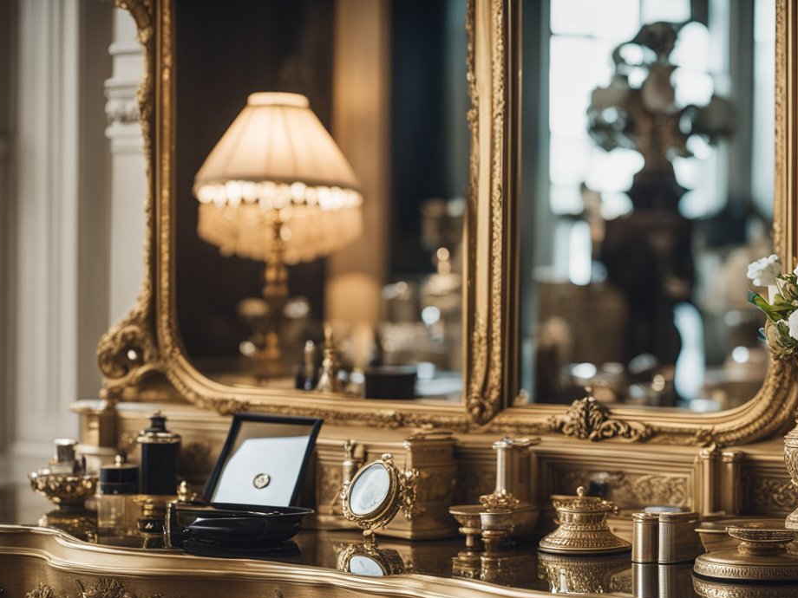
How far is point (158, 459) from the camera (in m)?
3.199
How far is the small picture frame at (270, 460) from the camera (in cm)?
313.7
